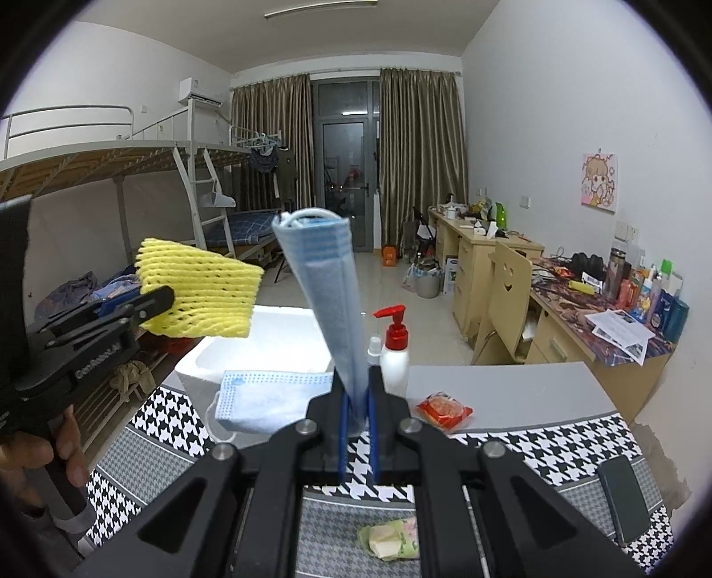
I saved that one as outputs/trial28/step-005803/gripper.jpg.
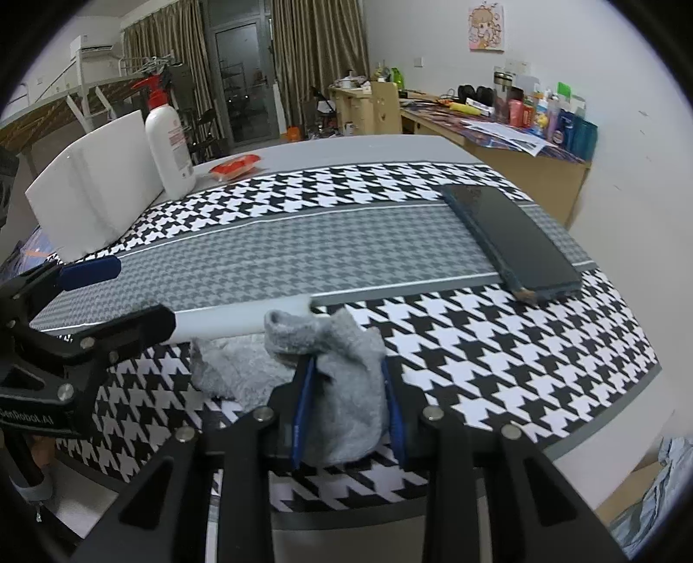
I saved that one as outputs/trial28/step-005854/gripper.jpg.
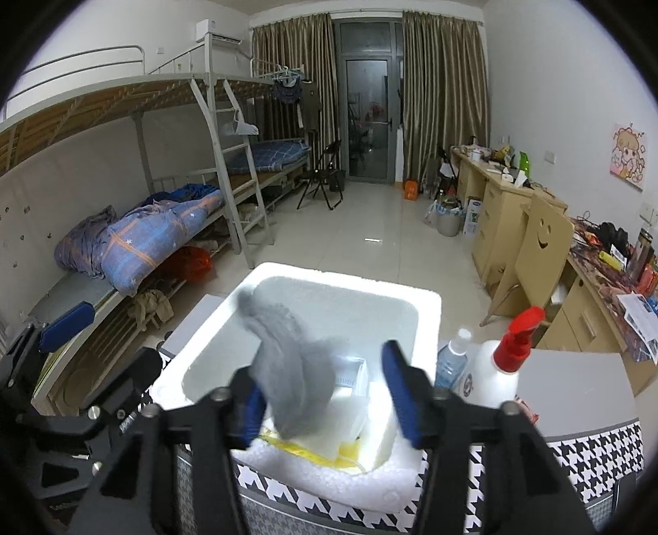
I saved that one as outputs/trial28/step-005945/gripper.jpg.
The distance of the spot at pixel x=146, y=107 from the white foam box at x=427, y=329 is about 2.56 m.
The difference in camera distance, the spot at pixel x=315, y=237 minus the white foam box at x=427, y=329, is 2.05 m.
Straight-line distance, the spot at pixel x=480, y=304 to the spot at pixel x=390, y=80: 3.11 m.
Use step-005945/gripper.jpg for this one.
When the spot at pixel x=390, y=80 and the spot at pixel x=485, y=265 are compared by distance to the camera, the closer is the spot at pixel x=485, y=265.
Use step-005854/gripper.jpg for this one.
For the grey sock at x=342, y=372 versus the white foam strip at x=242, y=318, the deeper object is the white foam strip.
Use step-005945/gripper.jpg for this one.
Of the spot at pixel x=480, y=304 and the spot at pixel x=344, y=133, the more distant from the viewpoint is the spot at pixel x=344, y=133.
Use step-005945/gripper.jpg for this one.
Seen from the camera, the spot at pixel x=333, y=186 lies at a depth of 3.12 m.
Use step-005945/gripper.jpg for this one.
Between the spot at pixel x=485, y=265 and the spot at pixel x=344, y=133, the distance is 2.78 m.
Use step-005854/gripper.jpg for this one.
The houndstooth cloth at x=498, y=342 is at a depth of 0.14 m.
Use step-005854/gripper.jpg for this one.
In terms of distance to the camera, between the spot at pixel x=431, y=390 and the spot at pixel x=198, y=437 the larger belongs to the spot at pixel x=431, y=390.
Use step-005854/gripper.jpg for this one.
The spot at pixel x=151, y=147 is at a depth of 0.24 m.
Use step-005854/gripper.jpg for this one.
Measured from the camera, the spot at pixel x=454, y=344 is 0.14 m away.
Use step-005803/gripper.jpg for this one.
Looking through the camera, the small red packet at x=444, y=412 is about 0.38 m away.
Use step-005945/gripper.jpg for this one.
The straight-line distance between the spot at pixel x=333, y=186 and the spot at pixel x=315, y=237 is 1.23 m.
